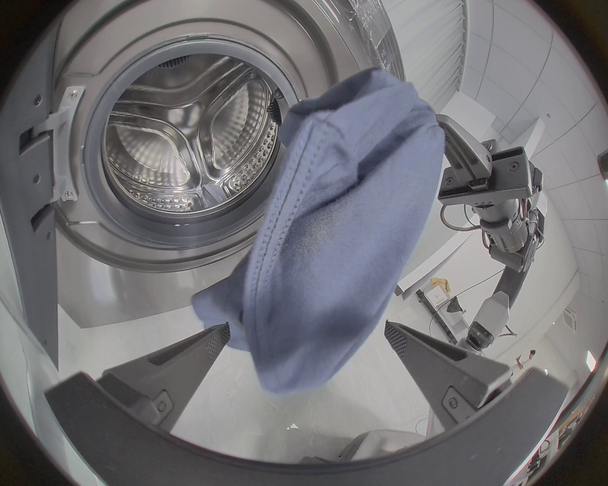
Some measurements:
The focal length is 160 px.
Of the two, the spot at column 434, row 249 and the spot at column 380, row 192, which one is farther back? spot at column 434, row 249
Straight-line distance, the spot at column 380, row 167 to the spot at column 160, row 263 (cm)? 36.0
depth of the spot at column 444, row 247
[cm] 132.7
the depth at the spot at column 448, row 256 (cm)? 133.1
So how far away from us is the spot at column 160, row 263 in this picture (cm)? 24.6
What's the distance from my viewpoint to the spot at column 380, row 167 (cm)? 7.3
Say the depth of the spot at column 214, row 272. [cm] 38.9
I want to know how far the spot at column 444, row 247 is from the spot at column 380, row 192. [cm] 185.1
